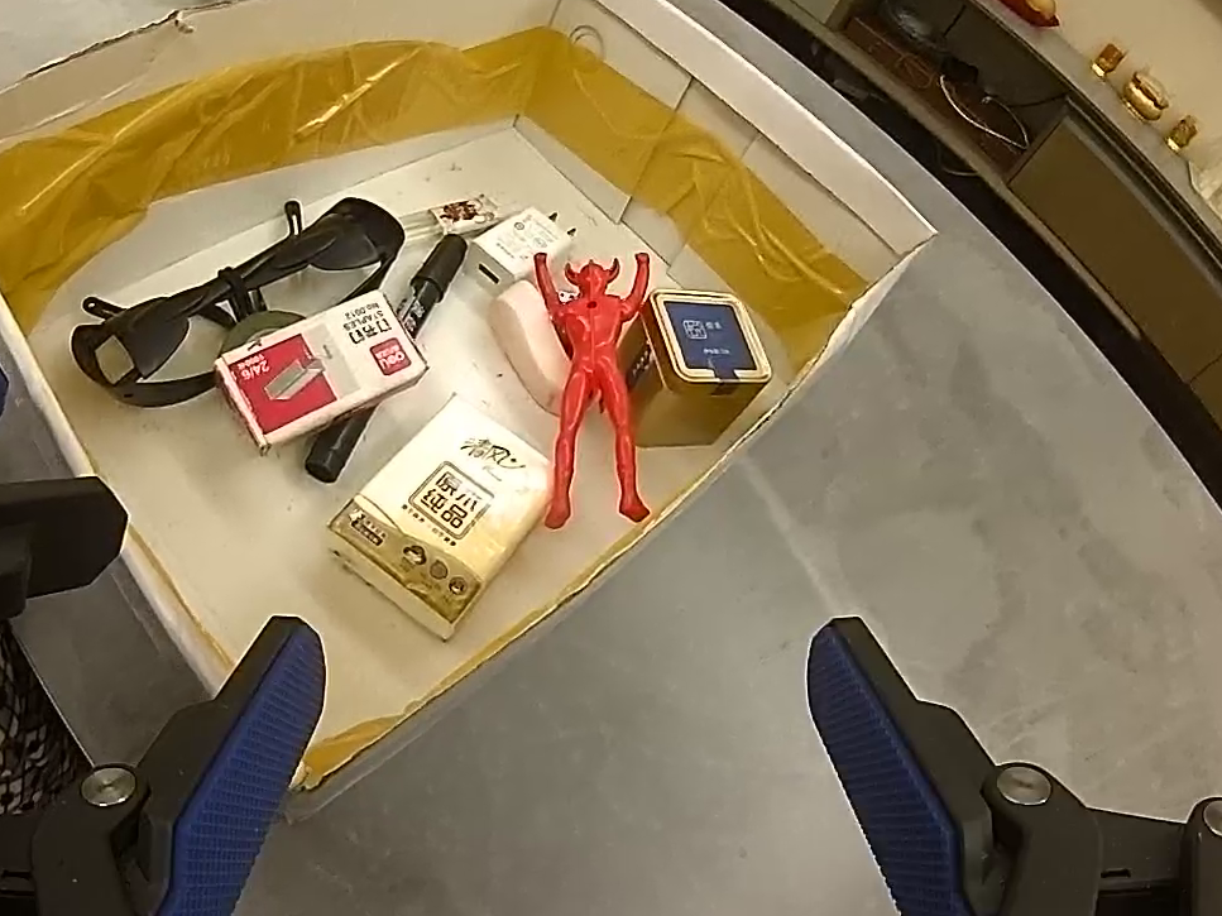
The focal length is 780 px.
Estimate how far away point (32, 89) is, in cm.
18.7
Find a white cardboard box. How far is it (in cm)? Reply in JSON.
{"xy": [832, 183], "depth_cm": 30.9}
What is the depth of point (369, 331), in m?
0.280
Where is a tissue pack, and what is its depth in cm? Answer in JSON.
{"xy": [446, 518], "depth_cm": 25.9}
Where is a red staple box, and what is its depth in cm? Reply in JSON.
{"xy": [320, 373], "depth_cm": 26.6}
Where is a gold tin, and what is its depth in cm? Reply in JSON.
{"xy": [701, 364], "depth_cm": 30.3}
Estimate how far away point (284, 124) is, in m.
0.294
